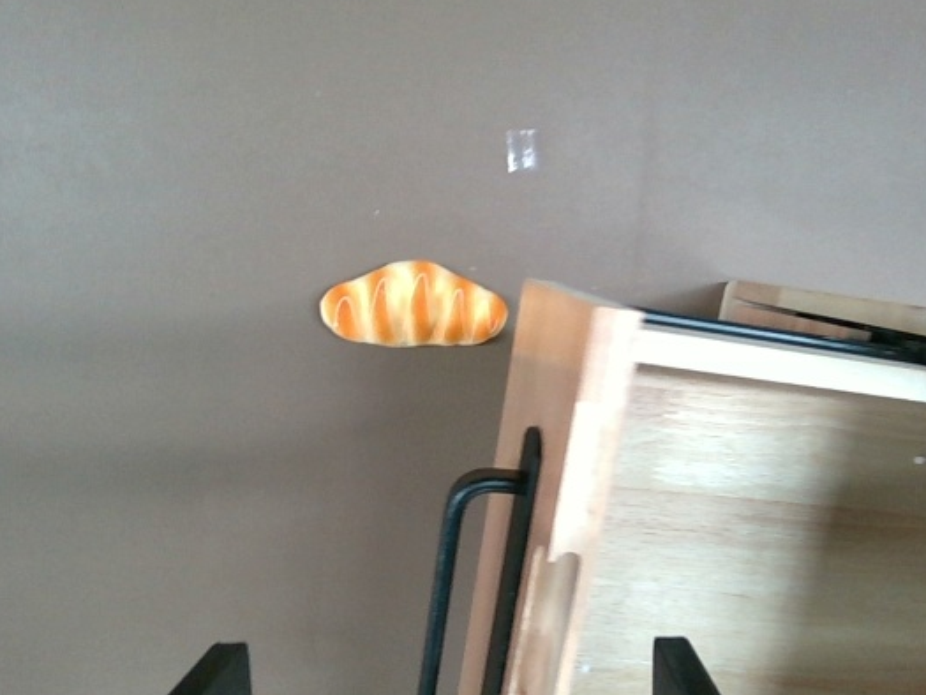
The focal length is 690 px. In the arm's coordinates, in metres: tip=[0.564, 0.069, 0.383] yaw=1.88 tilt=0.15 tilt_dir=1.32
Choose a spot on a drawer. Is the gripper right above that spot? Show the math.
Drawer: pixel (828, 512)
Where the gripper would land: (416, 350)
Gap right in the image ~ 0.214 m
Gap up in the image ~ -0.060 m
Image right, in the arm's axes = (cos(yaw), sin(yaw)) = (cos(1.88), sin(1.88)) = (-0.304, 0.953)
Image up, in the arm's axes = (-sin(yaw), cos(yaw)) = (-0.953, -0.304)
Move = gap right * image right + gap up * image up = 0.214 * (-0.304, 0.953) + (-0.060) * (-0.953, -0.304) = (-0.008, 0.222) m
New position = tip + move = (0.564, 0.069) + (-0.008, 0.222) = (0.556, 0.291) m
Distance to move = sqrt((-0.008)**2 + 0.222**2) = 0.222 m
Lined up (within 0.02 m)? 0.222 >= 0.02, so no
